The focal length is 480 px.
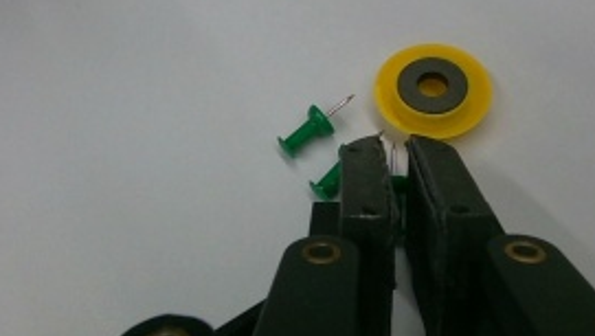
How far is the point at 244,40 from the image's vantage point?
5.69 inches

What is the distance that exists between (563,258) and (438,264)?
1.8 cm

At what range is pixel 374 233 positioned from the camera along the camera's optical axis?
7.2 centimetres

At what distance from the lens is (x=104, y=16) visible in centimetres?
16.0

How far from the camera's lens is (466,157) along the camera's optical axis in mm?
114

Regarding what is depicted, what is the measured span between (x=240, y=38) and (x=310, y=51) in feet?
0.075

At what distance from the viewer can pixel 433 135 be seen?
0.112m

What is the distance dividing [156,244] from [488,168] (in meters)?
0.082

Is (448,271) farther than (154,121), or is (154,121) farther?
(154,121)

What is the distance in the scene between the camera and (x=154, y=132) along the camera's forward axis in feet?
0.443

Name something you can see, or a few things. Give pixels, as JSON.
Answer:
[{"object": "green pushpin", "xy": [330, 181]}]

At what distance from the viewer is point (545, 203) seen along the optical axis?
105mm

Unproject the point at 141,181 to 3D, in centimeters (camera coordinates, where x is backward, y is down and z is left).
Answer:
(-12.9, 0.3, 4.0)

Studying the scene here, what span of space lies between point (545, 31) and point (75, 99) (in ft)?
0.448

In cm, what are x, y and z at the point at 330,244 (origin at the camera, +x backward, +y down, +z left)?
(-6.8, 1.1, -0.5)

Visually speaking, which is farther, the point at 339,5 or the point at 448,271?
the point at 339,5

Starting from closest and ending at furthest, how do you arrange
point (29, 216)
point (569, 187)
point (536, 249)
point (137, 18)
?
point (536, 249)
point (569, 187)
point (29, 216)
point (137, 18)

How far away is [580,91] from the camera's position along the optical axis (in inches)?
4.54
